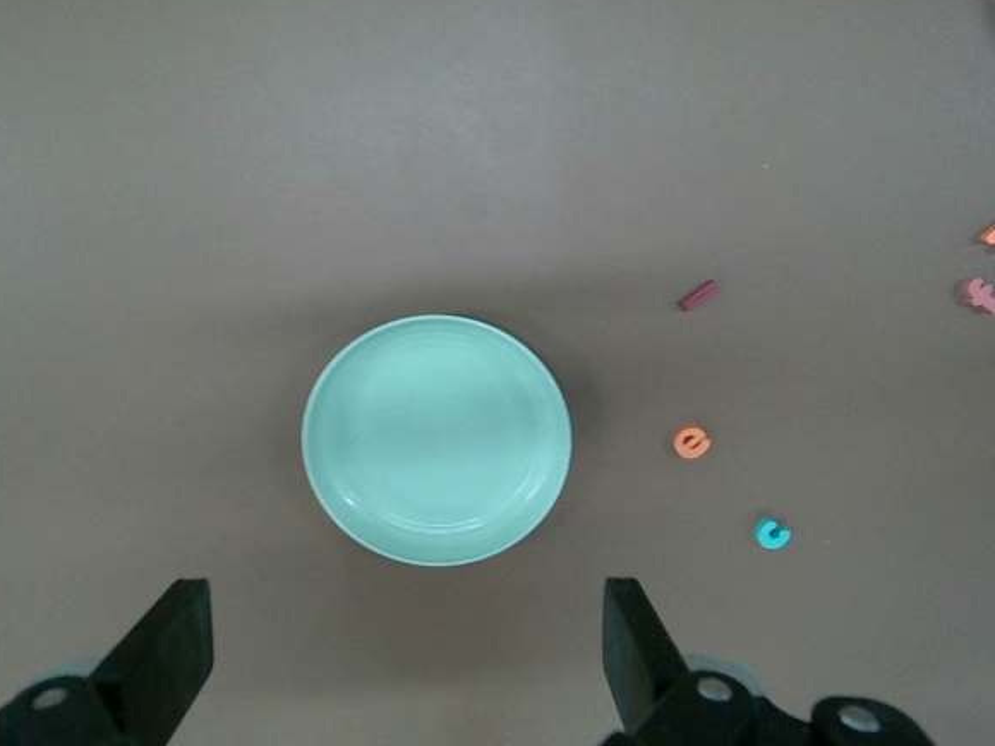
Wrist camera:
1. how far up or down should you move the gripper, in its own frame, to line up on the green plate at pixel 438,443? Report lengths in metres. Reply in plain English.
You'd move 0.046 meters down.
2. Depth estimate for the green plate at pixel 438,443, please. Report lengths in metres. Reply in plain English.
Close to 0.513 meters.
